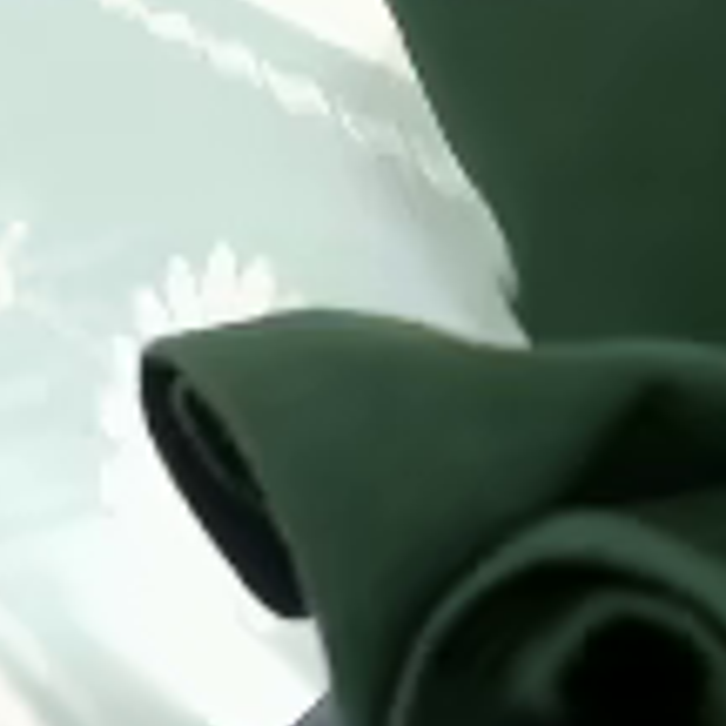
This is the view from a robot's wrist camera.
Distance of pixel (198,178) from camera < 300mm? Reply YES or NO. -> NO
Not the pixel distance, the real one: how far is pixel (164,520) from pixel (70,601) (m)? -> Approximately 0.061m
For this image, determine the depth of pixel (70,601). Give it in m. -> Approximately 0.558m
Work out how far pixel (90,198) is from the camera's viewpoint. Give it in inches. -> Approximately 21.8in
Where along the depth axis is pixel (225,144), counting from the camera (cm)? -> Approximately 50.5cm
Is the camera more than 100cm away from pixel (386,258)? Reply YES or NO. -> NO
